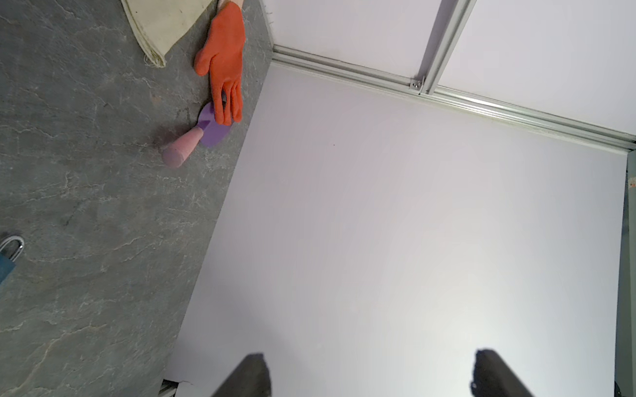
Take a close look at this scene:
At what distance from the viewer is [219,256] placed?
2.469 feet

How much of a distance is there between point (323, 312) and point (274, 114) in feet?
1.47

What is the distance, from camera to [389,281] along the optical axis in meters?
0.73

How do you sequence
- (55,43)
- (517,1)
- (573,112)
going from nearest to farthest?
(55,43) < (517,1) < (573,112)

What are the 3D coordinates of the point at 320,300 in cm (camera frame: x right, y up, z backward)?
(1.2, -20.5, -73.0)

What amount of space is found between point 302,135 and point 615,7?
0.64 metres

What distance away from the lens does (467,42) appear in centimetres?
63.4

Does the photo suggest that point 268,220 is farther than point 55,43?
Yes

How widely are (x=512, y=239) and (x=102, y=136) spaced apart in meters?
0.79

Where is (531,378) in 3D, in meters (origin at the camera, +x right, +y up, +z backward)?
(0.467, -0.367, -0.672)

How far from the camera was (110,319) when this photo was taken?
1.510 feet

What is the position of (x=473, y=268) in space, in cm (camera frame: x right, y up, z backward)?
(36.3, -15.3, -72.6)

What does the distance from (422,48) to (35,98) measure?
657 mm

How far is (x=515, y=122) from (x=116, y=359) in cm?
91.3

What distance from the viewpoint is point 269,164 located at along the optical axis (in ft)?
2.60

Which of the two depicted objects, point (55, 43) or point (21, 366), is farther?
point (21, 366)

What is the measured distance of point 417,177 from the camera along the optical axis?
777 mm

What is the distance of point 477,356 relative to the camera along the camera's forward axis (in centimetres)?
9.3

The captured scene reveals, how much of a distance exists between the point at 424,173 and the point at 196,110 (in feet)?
1.69

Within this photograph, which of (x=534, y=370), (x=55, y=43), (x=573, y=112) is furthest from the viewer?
(x=573, y=112)

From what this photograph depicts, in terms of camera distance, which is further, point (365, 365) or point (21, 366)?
point (365, 365)

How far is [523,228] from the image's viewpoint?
29.07 inches

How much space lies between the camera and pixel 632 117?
680mm
